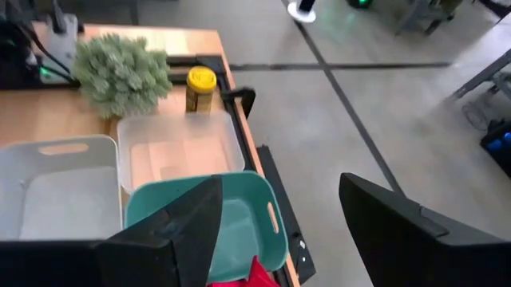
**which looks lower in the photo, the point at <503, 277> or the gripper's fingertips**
the point at <503, 277>

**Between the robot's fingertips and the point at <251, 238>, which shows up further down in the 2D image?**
the point at <251, 238>

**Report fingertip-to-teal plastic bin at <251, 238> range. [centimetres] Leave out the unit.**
34.1

